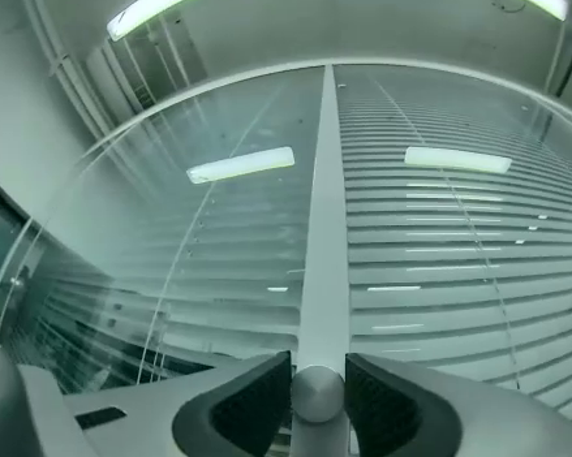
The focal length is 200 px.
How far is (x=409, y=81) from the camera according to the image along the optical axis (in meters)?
0.57

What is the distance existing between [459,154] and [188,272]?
421 mm

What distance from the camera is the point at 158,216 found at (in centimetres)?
29.7

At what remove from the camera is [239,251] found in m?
0.21

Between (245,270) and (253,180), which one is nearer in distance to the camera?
(245,270)

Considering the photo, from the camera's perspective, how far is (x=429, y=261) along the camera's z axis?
148mm

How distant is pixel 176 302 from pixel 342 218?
0.18m

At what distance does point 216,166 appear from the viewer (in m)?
0.35

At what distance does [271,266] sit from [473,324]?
0.612ft

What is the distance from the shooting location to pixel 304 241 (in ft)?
0.65

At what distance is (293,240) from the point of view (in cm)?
20.2

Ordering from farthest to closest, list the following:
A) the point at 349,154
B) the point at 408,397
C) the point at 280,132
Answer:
the point at 280,132 → the point at 349,154 → the point at 408,397

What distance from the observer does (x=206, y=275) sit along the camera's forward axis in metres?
0.20

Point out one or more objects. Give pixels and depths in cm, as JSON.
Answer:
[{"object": "round metal knob", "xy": [315, 393], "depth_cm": 8.7}]

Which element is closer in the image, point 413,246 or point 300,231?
point 413,246

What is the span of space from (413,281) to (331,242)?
0.08 meters

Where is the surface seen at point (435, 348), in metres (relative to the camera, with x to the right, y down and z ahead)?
(0.108, 0.086, 0.102)

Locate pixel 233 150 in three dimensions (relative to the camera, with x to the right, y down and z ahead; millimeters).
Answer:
(-102, -151, 375)
